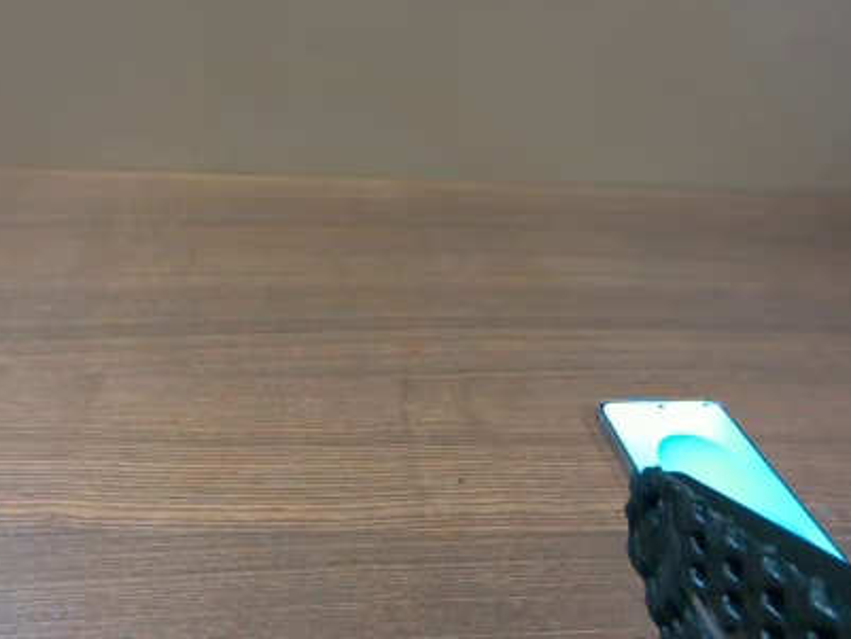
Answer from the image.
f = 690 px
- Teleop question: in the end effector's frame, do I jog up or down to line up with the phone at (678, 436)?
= down
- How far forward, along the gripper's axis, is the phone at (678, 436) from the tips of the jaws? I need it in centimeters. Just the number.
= 20.6
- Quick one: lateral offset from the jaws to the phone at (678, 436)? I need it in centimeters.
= right 18.2
